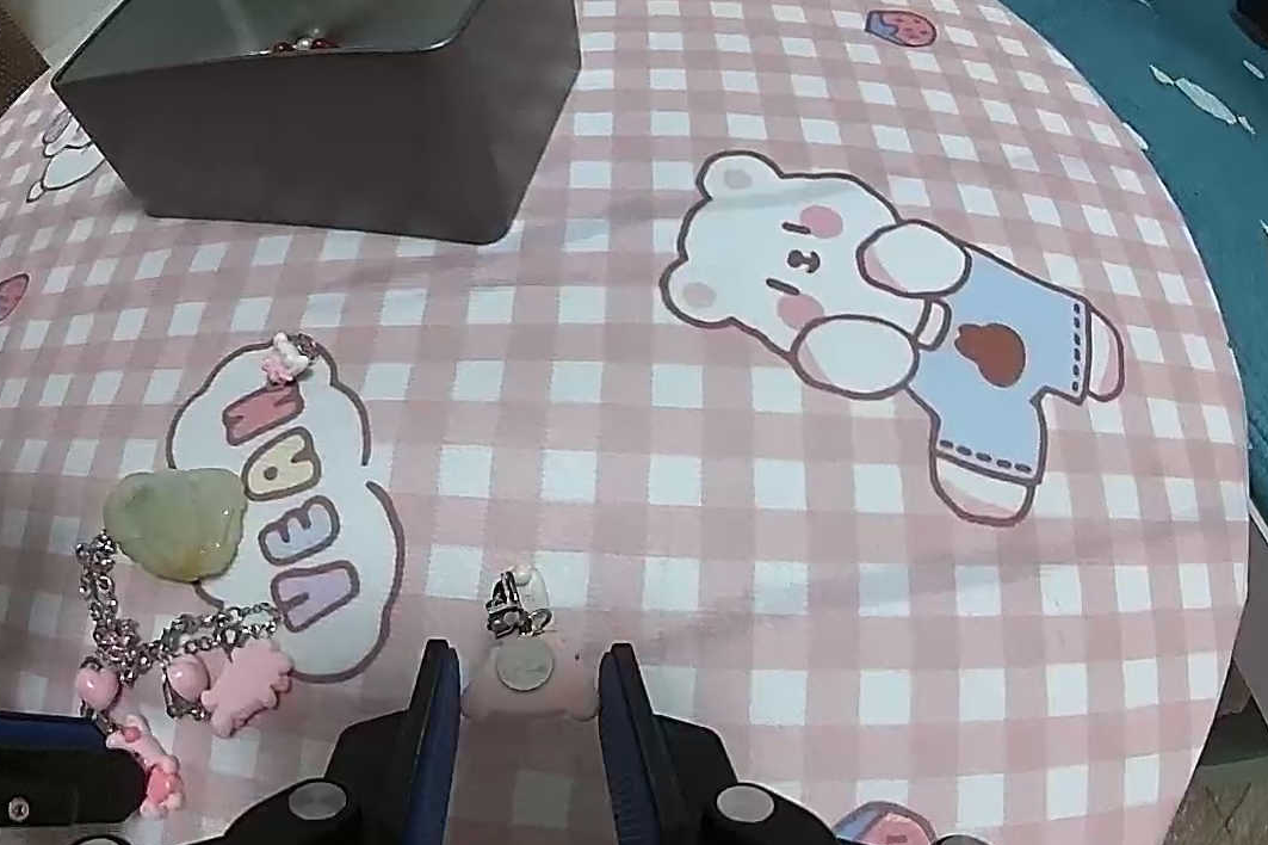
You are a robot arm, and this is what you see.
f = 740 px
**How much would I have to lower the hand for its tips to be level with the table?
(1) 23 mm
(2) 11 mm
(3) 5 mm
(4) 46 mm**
(1)

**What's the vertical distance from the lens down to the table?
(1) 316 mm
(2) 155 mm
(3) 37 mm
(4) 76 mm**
(2)

